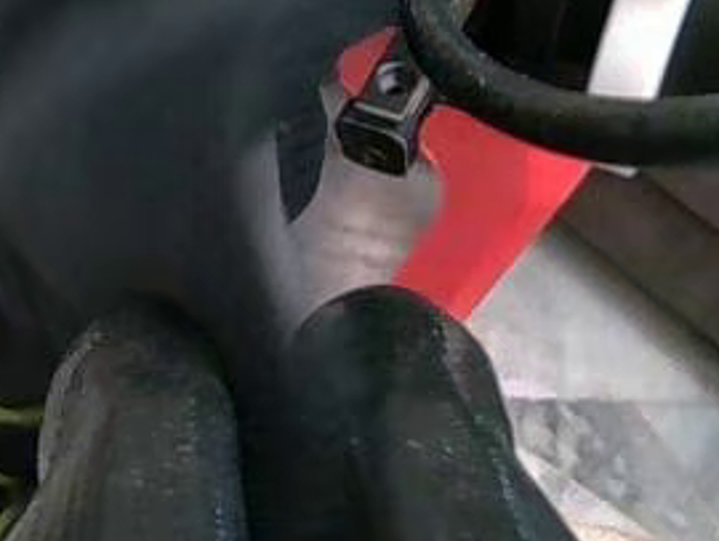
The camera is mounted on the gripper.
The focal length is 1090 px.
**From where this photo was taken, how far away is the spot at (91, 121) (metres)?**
The spot at (91, 121) sits 0.099 m from the camera.

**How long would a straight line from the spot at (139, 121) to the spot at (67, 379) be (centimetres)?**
The Euclidean distance from the spot at (139, 121) to the spot at (67, 379) measures 2.8 cm.

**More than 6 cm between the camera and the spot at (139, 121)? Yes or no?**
yes

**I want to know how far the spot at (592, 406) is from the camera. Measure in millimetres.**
The camera is separated from the spot at (592, 406) by 1288 mm.

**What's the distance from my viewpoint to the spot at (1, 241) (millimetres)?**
The spot at (1, 241) lies at roughly 107 mm from the camera.

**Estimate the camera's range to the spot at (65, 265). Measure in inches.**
Seen from the camera, the spot at (65, 265) lies at a depth of 4.0 in.

